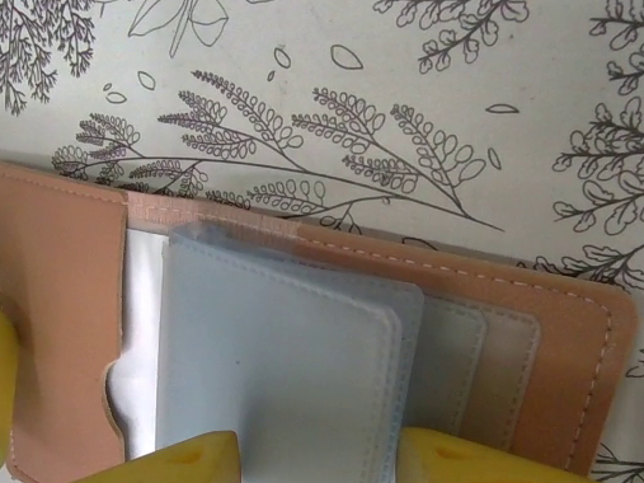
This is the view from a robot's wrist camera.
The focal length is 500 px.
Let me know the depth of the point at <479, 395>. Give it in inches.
3.5 in

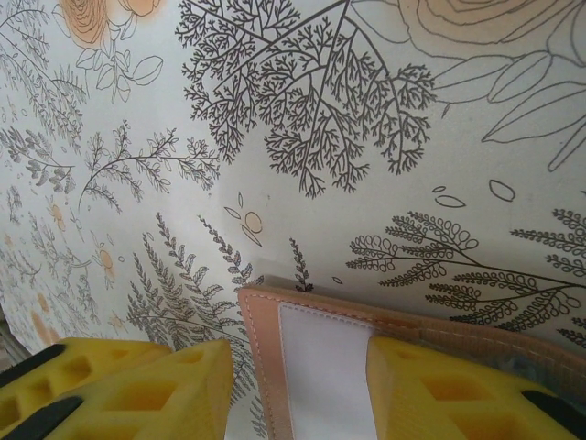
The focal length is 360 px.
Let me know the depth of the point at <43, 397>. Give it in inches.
5.0 in

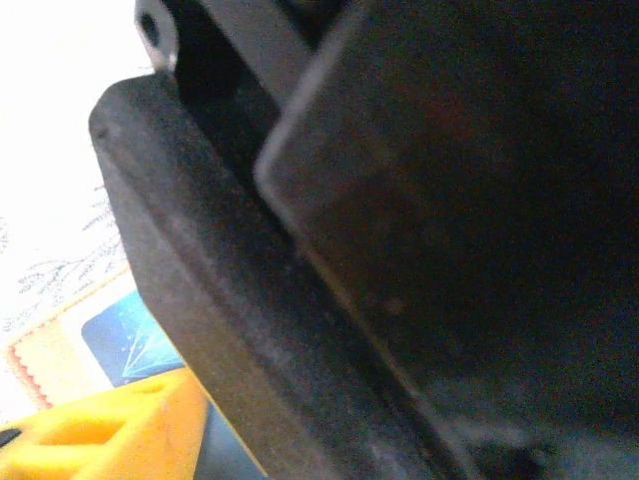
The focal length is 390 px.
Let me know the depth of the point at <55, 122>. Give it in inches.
5.4 in

